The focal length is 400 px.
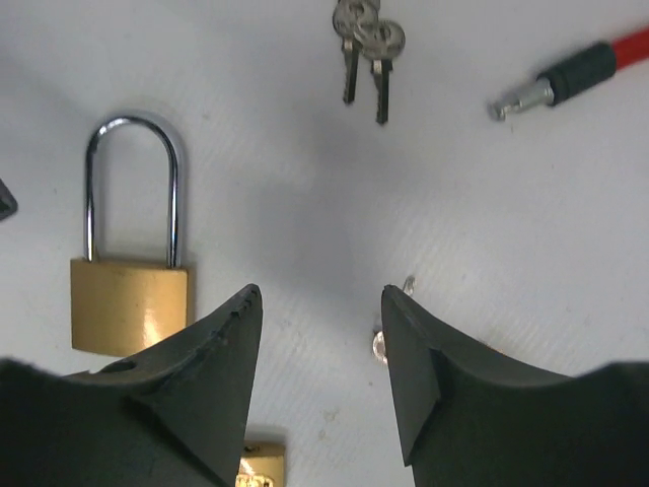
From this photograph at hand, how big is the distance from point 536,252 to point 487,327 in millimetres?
44

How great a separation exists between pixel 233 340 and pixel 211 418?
0.022 m

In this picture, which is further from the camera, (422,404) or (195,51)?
(195,51)

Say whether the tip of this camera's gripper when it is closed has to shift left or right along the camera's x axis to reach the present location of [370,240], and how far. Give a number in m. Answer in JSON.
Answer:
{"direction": "right", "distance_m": 0.023}

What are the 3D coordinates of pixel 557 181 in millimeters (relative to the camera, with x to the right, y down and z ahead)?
(109, -31, 184)

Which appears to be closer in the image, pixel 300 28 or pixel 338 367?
pixel 300 28

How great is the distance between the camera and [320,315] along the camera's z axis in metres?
0.198

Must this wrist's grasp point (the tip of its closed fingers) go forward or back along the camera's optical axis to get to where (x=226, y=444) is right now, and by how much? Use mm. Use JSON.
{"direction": "back", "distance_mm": 54}

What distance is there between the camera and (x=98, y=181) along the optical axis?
0.616 feet

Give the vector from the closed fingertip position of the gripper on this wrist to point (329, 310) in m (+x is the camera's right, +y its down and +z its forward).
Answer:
(0.003, 0.015, 0.048)

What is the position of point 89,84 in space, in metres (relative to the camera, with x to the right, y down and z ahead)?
(-0.109, -0.074, 0.180)

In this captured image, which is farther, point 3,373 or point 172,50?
point 172,50

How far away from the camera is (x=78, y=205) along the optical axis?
0.625 ft

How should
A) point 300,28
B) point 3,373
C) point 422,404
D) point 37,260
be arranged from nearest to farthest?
point 3,373 < point 422,404 < point 300,28 < point 37,260

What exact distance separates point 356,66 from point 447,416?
0.152 m

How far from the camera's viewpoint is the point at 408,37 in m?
0.174

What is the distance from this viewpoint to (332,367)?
0.667 feet

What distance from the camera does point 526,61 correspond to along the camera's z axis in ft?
0.573

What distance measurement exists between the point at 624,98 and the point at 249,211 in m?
0.179

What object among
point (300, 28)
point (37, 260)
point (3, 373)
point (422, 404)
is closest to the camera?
point (3, 373)

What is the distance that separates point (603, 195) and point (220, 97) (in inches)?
7.29

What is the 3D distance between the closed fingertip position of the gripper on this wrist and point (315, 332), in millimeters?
57

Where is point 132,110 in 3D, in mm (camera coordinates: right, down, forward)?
(-90, -63, 182)

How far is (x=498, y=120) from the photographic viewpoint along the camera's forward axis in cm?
17.6

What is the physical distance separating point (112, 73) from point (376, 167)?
129 mm

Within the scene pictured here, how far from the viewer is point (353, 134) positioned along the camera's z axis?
0.596 ft

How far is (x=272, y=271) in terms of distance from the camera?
19.4 centimetres
